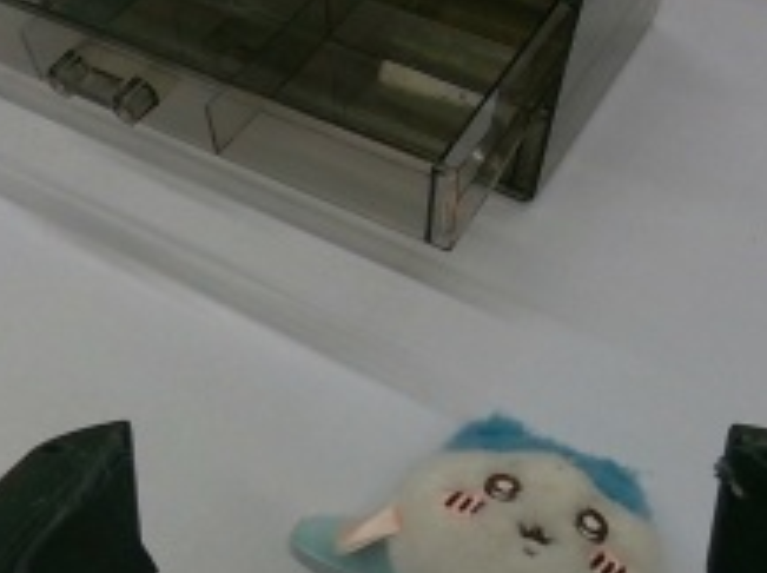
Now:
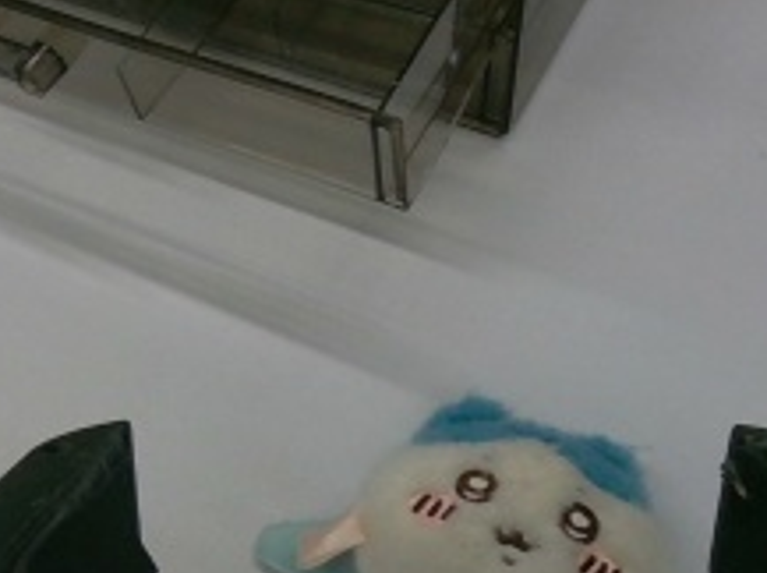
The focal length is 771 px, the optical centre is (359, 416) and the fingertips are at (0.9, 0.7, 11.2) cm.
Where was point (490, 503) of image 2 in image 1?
[514, 502]
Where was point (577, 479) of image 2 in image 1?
[590, 488]
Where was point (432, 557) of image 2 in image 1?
[462, 544]
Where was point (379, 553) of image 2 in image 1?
[413, 539]
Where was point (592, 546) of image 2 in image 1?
[601, 545]
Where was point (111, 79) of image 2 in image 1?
[198, 115]
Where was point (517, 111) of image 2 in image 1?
[543, 181]
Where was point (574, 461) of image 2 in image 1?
[587, 473]
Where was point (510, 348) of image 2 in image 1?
[529, 382]
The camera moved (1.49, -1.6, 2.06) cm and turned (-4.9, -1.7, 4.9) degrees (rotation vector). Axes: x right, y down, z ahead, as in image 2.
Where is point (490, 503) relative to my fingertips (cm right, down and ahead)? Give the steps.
Same point in image 1: (514, 502)
Lens distortion: small
Without the rotation = (514, 502) rotated by (4.9, 1.7, -4.9) degrees = (541, 422)
Shift in y = 422 − 503 = -81 px
Pixels from centre = 422 − 416 = 6 px
Depth = (focal length × move down − pixels from centre × move ahead) / shift = (771 × (-1.6) − 6 × 2.06) / (-81) = (-1233.6 − 12.36) / (-81) = -1245.96 / (-81) = 15.4 cm
Right of the camera = (x − centre x) × depth / focal length = (490 − 359) × 15.4 / 771 = 2.6 cm
Down from the camera = (y − centre y) × depth / focal length = (503 − 416) × 15.4 / 771 = 1.7 cm
From the fingertips = (right, down, depth) − fingertips = (2.6, 1.7, 15.4) − (0.9, 0.7, 11.2) = (1.7, 1.0, 4.2) cm
If I closed now, would that point be between the fingertips? no
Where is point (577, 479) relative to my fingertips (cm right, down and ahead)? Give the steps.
Same point in image 1: (590, 488)
Lens distortion: small
Without the rotation = (590, 488) rotated by (4.9, 1.7, -4.9) degrees = (617, 401)
Shift in y = 401 − 479 = -78 px
Pixels from centre = 401 − 416 = -15 px
Depth = (focal length × move down − pixels from centre × move ahead) / shift = (771 × (-1.6) − (-15) × 2.06) / (-78) = (-1233.6 − (-30.9)) / (-78) = -1202.7 / (-78) = 15.4 cm
Right of the camera = (x − centre x) × depth / focal length = (577 − 359) × 15.4 / 771 = 4.4 cm
Down from the camera = (y − centre y) × depth / focal length = (479 − 416) × 15.4 / 771 = 1.3 cm
From the fingertips = (right, down, depth) − fingertips = (4.4, 1.3, 15.4) − (0.9, 0.7, 11.2) = (3.5, 0.6, 4.2) cm
If I closed now, would that point be between the fingertips? no
